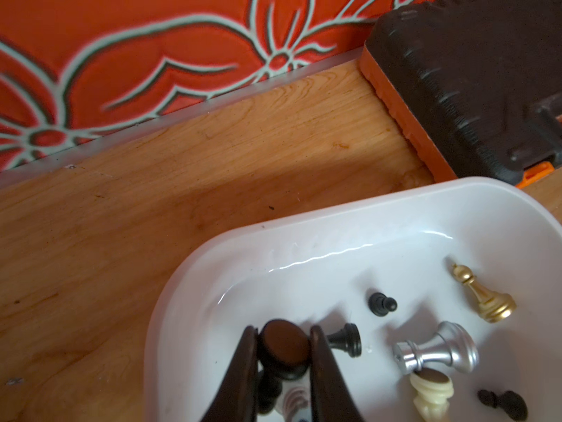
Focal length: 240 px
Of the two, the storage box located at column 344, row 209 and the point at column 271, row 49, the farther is the point at column 271, row 49.
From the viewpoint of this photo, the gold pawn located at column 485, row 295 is 176mm away.
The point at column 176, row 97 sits 235mm from the camera.
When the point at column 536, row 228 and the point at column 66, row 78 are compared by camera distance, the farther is the point at column 66, row 78.
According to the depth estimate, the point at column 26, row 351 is 154mm from the camera.
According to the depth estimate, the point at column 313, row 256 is 182mm from the camera.
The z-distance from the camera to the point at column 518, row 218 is 156mm.
